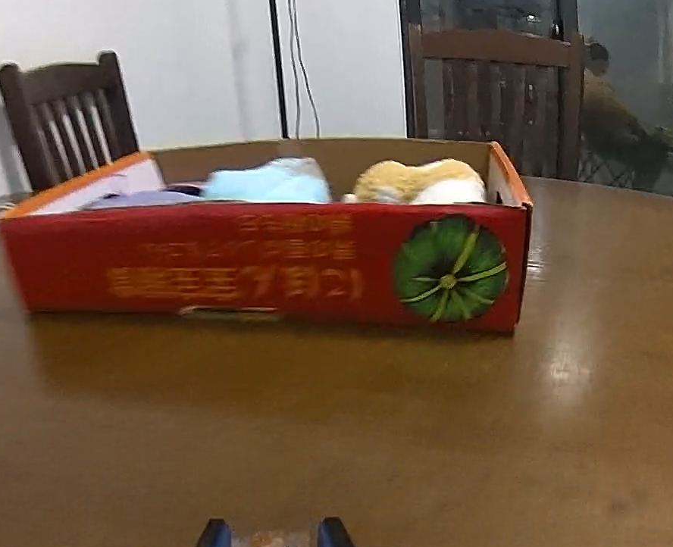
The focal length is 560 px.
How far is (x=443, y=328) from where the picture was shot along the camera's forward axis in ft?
0.99

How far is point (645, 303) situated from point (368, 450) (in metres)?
0.24

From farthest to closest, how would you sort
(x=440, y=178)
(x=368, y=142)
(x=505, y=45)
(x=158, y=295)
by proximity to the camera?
1. (x=505, y=45)
2. (x=368, y=142)
3. (x=440, y=178)
4. (x=158, y=295)

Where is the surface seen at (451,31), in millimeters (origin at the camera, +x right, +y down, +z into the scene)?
(271, -572, 1209)

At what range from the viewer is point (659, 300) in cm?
34.4

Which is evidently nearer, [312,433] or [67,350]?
[312,433]

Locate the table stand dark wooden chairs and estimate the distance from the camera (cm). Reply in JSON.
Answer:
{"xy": [68, 116], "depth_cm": 102.3}

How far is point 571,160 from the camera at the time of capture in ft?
4.07

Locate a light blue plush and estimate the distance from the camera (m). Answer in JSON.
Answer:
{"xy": [265, 184], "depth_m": 0.352}

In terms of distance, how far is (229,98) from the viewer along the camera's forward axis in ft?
6.45

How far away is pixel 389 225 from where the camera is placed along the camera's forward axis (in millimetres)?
282

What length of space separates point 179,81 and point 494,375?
157.9 cm

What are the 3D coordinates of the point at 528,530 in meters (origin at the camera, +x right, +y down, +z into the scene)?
(0.068, 0.083, 0.169)

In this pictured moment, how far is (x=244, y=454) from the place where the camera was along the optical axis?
211 mm

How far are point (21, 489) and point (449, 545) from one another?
0.552 feet

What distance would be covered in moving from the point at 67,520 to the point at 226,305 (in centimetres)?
16.5

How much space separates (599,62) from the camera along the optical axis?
1.86 meters

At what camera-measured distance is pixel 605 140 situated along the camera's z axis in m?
1.98

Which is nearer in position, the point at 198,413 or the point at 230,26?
the point at 198,413
